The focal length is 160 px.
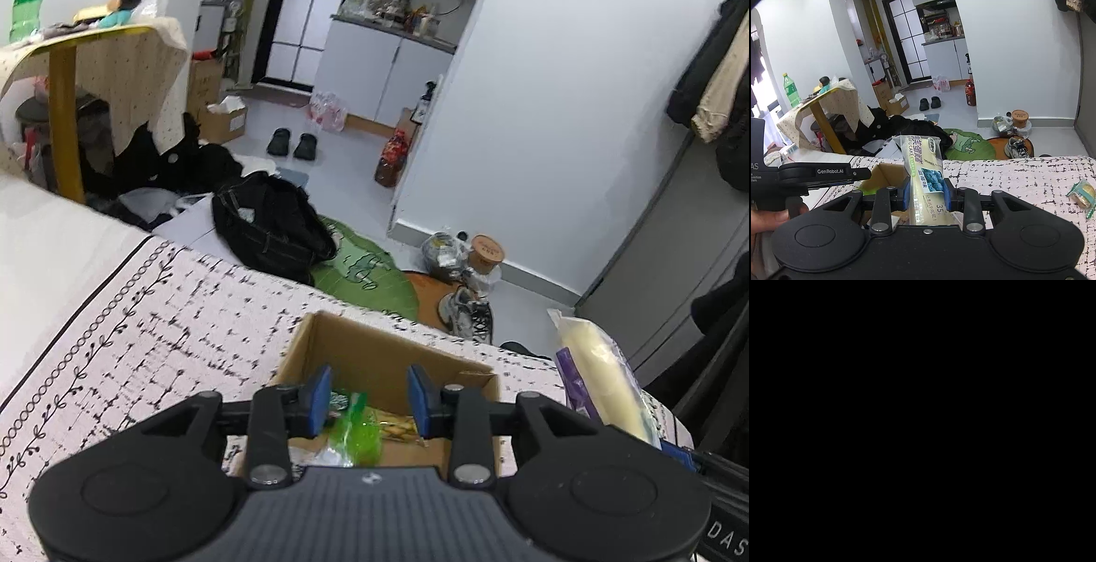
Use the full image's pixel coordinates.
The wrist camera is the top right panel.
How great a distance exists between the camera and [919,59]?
9.182 ft

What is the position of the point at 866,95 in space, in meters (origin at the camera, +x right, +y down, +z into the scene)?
(-0.670, -0.512, 1.633)

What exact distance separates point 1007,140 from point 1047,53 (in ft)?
2.433

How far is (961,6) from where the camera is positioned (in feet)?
2.649

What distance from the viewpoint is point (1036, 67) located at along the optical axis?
0.885 metres

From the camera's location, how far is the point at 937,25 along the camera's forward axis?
7.159 ft

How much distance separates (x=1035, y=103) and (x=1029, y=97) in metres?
0.074

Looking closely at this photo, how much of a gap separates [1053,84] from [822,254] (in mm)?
1388

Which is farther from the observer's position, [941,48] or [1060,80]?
[941,48]

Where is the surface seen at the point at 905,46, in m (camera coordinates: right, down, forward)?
(-0.428, -1.833, 2.712)

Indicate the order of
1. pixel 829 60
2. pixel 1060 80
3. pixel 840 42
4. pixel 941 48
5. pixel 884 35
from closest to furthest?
1. pixel 1060 80
2. pixel 840 42
3. pixel 829 60
4. pixel 941 48
5. pixel 884 35

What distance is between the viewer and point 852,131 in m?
1.523

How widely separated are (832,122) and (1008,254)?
4.977 feet

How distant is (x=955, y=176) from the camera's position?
0.371 m

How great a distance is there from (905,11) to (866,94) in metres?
1.998

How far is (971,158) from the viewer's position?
1.059 meters

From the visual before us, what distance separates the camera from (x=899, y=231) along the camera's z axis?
0.055m

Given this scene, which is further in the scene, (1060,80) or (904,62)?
(904,62)

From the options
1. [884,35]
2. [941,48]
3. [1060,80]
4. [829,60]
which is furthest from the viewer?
[884,35]

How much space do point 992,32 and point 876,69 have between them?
7.198 feet

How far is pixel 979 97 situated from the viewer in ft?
4.002

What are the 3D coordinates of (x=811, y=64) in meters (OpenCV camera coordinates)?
(-1.298, -0.858, 1.291)
